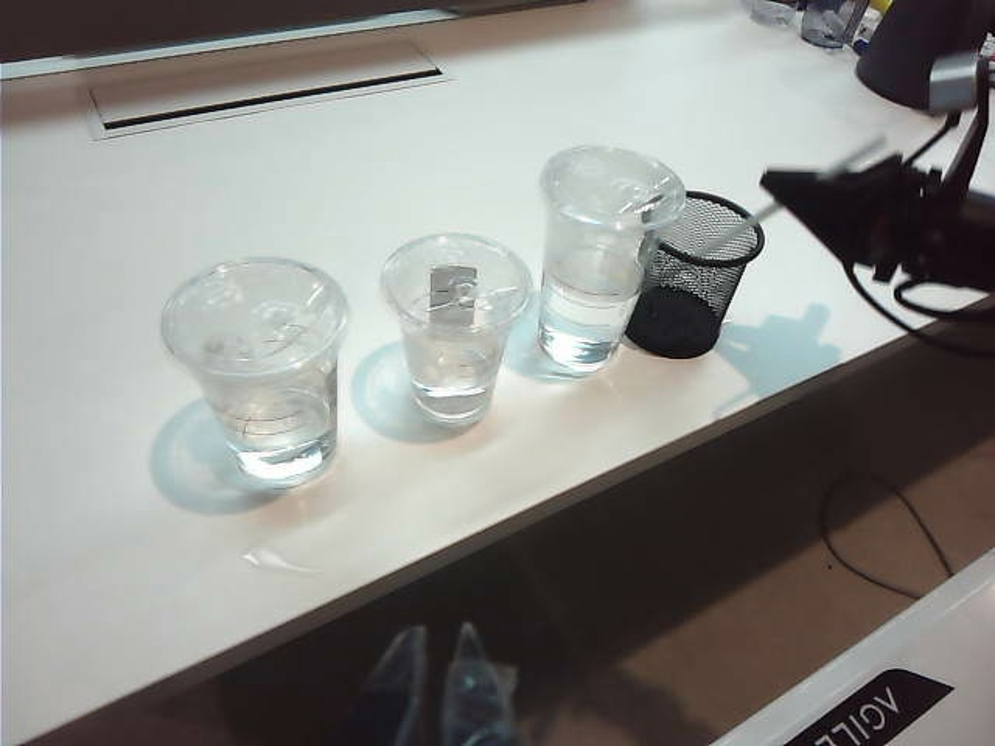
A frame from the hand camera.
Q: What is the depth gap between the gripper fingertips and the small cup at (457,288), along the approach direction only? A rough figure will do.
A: 36cm.
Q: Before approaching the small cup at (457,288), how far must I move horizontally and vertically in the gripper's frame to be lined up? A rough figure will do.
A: Left 3cm, down 9cm.
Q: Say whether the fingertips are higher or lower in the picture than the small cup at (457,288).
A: Lower.
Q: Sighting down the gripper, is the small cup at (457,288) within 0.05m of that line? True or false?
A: False.
